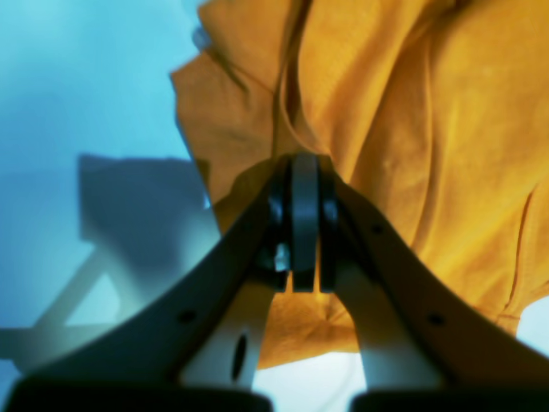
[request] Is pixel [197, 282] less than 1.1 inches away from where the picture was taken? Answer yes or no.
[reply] No
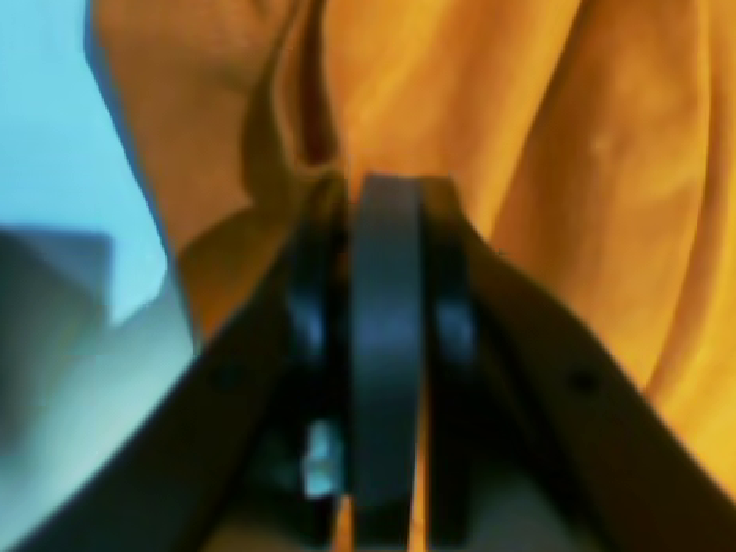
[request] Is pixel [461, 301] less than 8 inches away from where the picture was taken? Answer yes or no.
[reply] Yes
